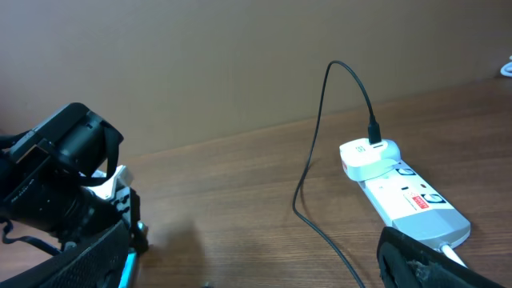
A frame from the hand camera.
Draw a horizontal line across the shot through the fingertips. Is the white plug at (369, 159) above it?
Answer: Yes.
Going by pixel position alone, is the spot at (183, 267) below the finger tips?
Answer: Yes.
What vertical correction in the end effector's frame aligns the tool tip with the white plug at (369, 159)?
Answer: It's 7.9 centimeters down.
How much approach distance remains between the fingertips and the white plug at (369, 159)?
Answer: That'd be 20.9 centimeters.
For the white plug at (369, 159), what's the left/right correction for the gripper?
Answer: About 14.0 centimeters to the right, I think.
